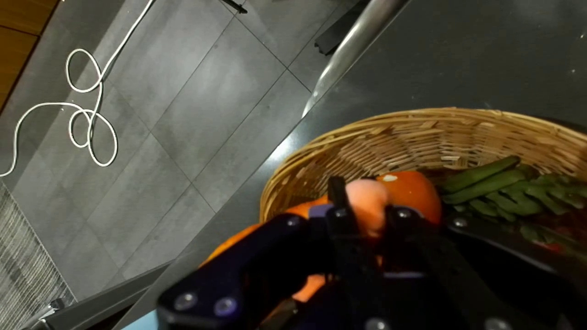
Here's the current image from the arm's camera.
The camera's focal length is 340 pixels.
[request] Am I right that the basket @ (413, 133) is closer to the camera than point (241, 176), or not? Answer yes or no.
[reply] Yes.
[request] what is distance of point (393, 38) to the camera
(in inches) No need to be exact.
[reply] 9 inches.
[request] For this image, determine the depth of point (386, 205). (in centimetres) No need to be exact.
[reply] 14 centimetres.
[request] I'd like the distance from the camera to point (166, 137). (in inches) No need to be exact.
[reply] 56 inches.
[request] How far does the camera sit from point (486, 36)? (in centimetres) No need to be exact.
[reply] 22 centimetres.
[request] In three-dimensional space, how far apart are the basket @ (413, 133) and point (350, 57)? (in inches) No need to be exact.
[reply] 7 inches.
